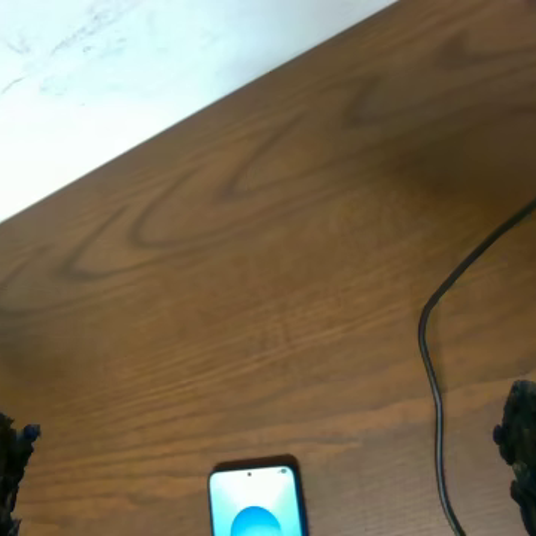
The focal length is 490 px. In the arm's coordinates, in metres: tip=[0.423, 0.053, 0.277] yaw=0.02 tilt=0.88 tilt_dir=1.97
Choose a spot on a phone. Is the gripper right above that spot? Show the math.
Phone: pixel (256, 505)
Going straight down, the gripper lands at: (407, 448)
Offset right in the picture ≈ -0.112 m
Offset up in the picture ≈ -0.041 m
Picture right, in the arm's axes = (cos(yaw), sin(yaw)) = (cos(0.02), sin(0.02)) = (1.000, 0.020)
Picture up, in the arm's axes = (-sin(yaw), cos(yaw)) = (-0.020, 1.000)
Move = offset right × picture right + offset up × picture up = -0.112 × (1.000, 0.020) + (-0.041) × (-0.020, 1.000) = (-0.111, -0.043) m
Goal = tip + move = (0.423, 0.053) + (-0.111, -0.043) = (0.312, 0.010) m
Length of the move = √((-0.111)² + (-0.043)²) = 0.119 m
Lined up (within 0.02 m)? 0.119 ≥ 0.02, so no
